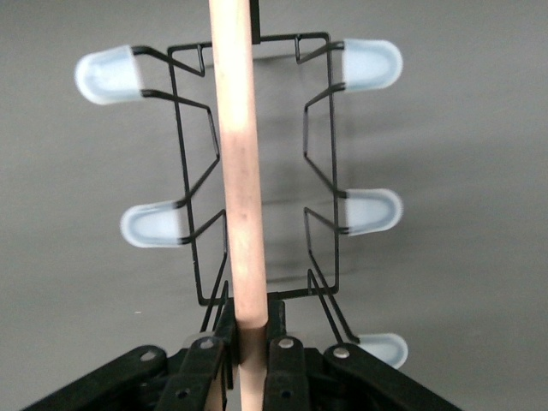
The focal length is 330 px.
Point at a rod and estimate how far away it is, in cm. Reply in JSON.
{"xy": [238, 171], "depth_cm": 12.1}
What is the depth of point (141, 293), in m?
0.386
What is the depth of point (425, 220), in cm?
34.9
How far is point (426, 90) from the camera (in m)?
0.314
